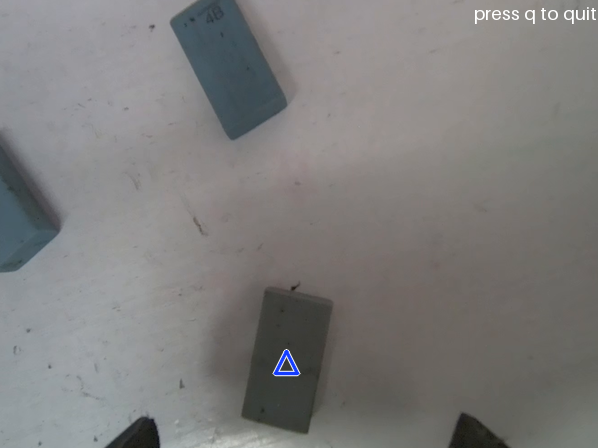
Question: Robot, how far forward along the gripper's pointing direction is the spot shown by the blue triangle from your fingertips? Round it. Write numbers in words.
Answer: Two centimetres

